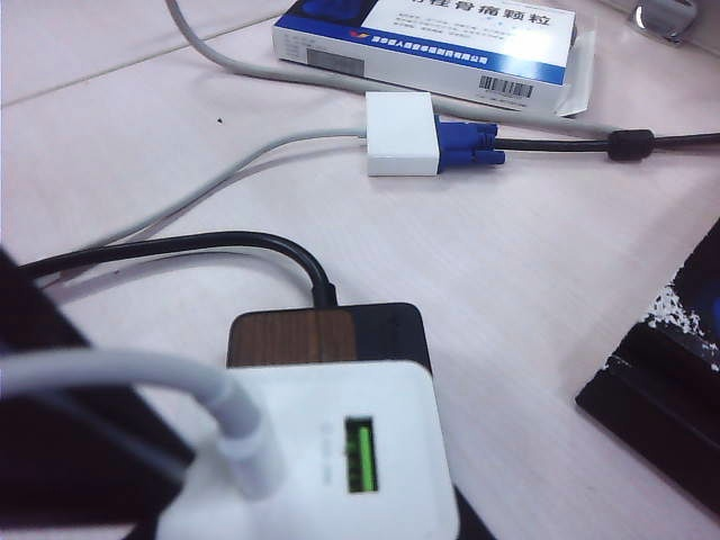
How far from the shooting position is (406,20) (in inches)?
13.45

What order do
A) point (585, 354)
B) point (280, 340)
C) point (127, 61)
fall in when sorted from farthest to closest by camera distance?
point (127, 61) → point (585, 354) → point (280, 340)

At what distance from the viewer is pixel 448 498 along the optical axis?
78 mm

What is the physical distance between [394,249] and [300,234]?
1.85 inches

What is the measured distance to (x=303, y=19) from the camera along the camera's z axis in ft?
1.11

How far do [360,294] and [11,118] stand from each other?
0.792 ft

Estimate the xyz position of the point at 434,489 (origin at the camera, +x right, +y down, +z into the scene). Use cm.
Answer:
(1.0, 3.4, 7.9)

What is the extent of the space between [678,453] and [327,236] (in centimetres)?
16.8

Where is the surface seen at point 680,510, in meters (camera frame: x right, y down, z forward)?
(0.110, 0.085, 0.179)

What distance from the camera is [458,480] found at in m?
0.18

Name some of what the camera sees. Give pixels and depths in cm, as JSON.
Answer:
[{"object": "charger", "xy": [327, 451], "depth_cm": 8.1}, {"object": "blue-and-white box", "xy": [428, 38], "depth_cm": 32.8}, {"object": "blue plug", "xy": [461, 143], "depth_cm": 28.0}]

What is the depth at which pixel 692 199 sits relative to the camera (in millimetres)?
276

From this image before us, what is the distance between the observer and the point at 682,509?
0.18 meters

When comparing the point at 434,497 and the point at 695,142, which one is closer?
the point at 434,497

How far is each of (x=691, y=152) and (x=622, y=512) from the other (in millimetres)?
220

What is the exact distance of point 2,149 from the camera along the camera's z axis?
0.29 metres

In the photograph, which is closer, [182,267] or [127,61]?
[182,267]

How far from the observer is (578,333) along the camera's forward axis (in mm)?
223
